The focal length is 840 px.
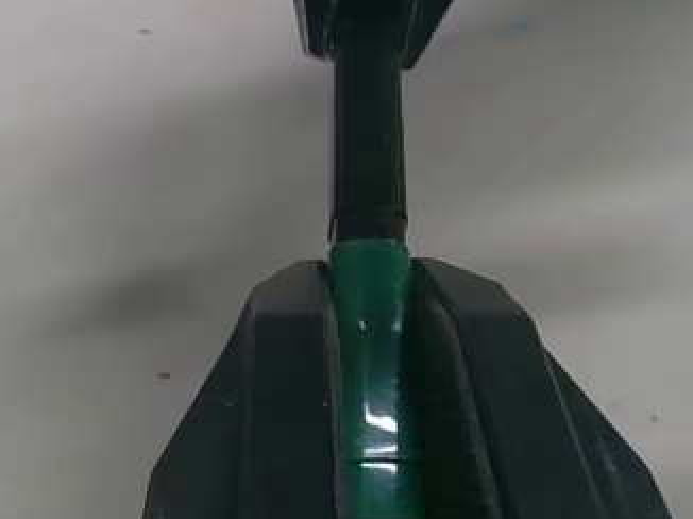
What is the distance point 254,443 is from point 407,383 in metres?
0.027

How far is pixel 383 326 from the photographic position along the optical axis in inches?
3.63

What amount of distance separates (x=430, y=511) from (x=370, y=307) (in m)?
0.023

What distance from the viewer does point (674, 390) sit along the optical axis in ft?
0.532

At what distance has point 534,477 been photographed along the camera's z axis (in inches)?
2.55

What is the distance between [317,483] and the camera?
0.063m

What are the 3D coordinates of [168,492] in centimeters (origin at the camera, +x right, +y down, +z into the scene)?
(-1.4, 1.8, 6.7)

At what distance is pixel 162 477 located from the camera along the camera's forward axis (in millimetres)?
68

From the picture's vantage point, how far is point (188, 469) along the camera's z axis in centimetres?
6.8

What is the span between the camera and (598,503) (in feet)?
0.213

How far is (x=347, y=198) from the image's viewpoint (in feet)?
0.333

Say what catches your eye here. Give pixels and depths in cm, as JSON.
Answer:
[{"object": "thin dark marker", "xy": [368, 145], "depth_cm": 10.4}, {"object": "small green cap", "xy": [373, 396], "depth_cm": 8.9}]

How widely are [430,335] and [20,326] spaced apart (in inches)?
6.17

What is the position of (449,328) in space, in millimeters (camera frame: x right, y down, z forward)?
(9, 6, 80)

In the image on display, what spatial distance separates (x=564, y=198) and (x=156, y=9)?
0.501 ft
